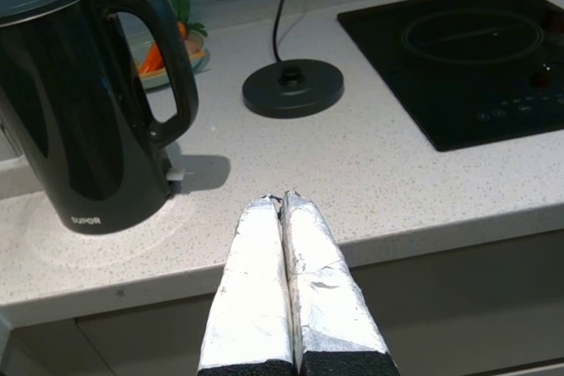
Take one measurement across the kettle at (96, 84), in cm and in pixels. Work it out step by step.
True size: about 16.5 cm
Opposite edges: (11, 131), (180, 38)
Apparent size = sqrt((180 - 11)^2 + (131 - 38)^2) = 193 px
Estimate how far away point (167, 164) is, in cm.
47.4
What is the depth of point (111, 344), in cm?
50.0
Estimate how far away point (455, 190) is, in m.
0.426
